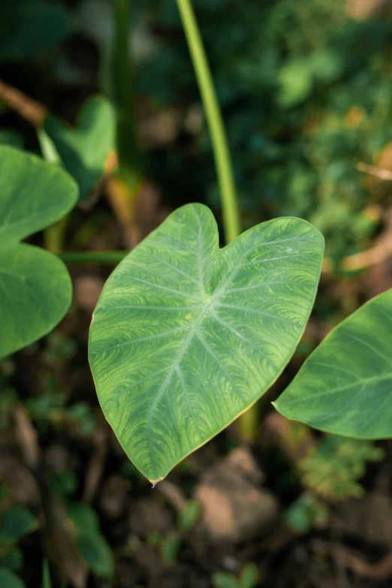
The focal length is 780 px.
Query: Which sits further from the lens, the large taro leaf located at <197, 330> or the brown rock located at <235, 499>? Reply in plain English.
Result: The brown rock is more distant.
Query: Camera-to-smaller leaf located at <82, 142> range? In centimeters, please. Reply in plain English.
Result: Around 76.7 centimeters.
Query: I'd like the distance from the camera to the surface at <381, 240>. In centimeters, please. Reply in plain English.
Result: 93.6 centimeters from the camera.
Query: Tell me the distance from the viewpoint to the surface at <288, 175>. In centimeters, please. Reply in plain English.
Result: Maybe 98.5 centimeters.
Query: Which is the more faraway one, the surface at <94, 350> or the surface at <83, 146>? Reply in plain English.
Result: The surface at <83, 146>.
Query: How far apart are the brown rock located at <235, 499> and the large taro leaf located at <197, 330> in real space, point to point? In centimeters, please. Reply in plain English.
Result: Roughly 28.9 centimeters.
